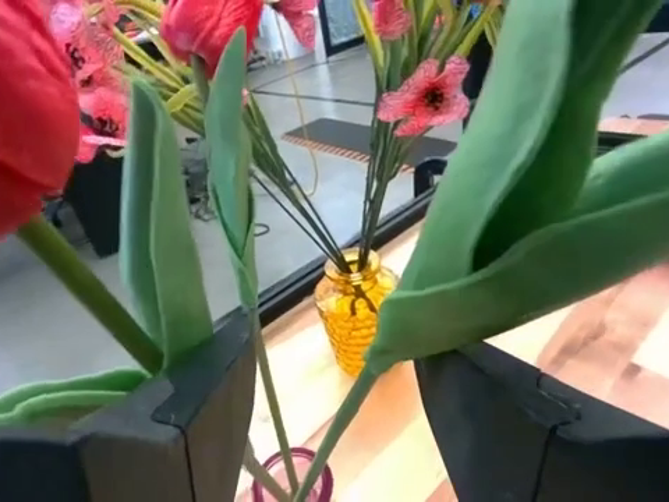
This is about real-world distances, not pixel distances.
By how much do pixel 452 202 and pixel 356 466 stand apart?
0.948 ft

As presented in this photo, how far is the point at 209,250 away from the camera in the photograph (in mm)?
2363

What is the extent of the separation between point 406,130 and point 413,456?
0.780 ft

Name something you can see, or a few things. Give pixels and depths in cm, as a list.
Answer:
- green leaf (181, 237): 8.2 cm

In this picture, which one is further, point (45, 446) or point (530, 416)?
point (530, 416)

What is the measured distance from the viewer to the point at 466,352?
0.281 ft

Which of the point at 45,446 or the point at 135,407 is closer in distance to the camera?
the point at 45,446

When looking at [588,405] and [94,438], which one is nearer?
[94,438]

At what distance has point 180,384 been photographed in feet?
0.224

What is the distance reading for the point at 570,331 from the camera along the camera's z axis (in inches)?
15.59

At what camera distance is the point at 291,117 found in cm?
394.3

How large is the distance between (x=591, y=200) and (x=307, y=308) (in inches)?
16.19

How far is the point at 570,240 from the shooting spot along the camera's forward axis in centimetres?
7.4

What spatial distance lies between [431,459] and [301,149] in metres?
3.123

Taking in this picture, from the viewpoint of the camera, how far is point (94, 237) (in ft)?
7.567

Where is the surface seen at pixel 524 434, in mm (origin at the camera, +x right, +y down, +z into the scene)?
(27, 26, 65)

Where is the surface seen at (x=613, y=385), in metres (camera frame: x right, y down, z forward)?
(0.203, 0.099, 0.346)

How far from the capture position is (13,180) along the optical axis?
5.8 cm
